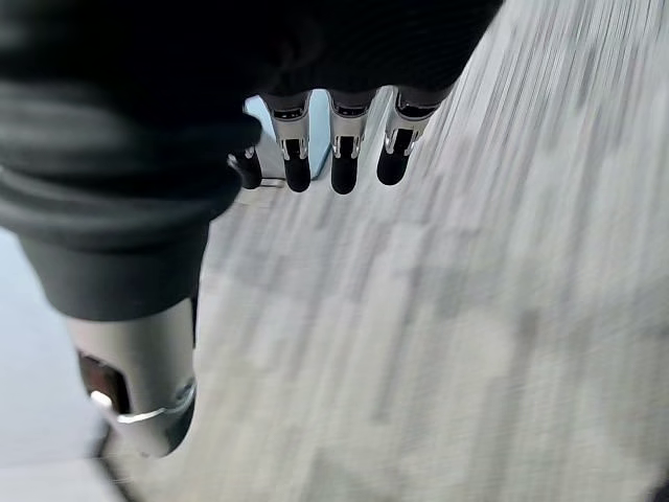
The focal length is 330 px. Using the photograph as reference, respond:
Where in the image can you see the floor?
(470, 344)

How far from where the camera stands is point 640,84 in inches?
24.75

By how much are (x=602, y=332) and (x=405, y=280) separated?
0.351m

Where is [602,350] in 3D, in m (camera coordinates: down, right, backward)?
(0.136, 0.465, -0.545)

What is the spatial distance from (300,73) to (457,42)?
3.5cm

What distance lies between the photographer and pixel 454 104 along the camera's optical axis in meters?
0.831

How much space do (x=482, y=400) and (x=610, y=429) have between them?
0.597 ft

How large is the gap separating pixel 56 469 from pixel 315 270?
102.8cm

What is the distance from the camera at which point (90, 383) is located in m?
0.085

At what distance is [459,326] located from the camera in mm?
671

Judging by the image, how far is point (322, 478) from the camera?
740mm

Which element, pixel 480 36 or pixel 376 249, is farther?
pixel 376 249

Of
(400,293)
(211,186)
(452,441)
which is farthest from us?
(400,293)

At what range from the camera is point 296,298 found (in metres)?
0.920

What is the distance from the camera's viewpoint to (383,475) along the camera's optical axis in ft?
2.199

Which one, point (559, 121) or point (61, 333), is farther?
point (61, 333)

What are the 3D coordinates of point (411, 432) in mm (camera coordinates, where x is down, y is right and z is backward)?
(328, 184, -663)

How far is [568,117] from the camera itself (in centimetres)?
68.2
